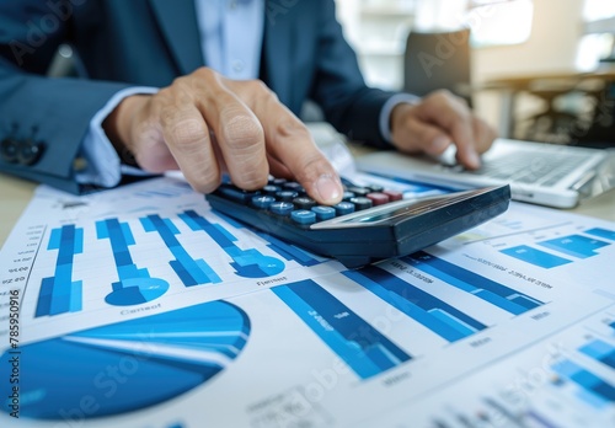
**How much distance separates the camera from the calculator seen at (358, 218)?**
It's roughly 11 in from the lens.

